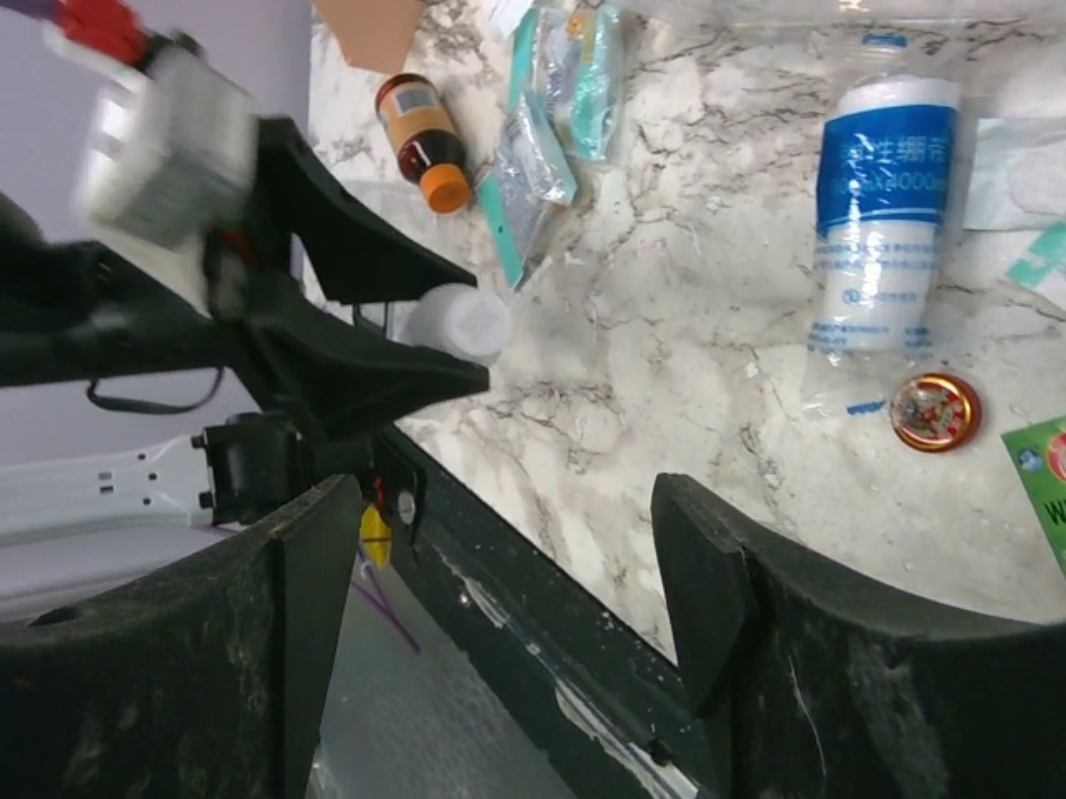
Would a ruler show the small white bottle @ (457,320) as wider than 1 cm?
Yes.

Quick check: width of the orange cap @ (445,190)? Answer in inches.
Around 1.1 in across.

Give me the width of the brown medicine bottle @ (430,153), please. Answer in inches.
I'd say 1.6 in.

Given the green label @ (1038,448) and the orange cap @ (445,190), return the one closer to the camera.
The green label sits closer.

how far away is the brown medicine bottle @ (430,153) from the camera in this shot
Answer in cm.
Depth: 41.6 cm.

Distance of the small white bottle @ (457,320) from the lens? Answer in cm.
I'd say 27.8 cm.

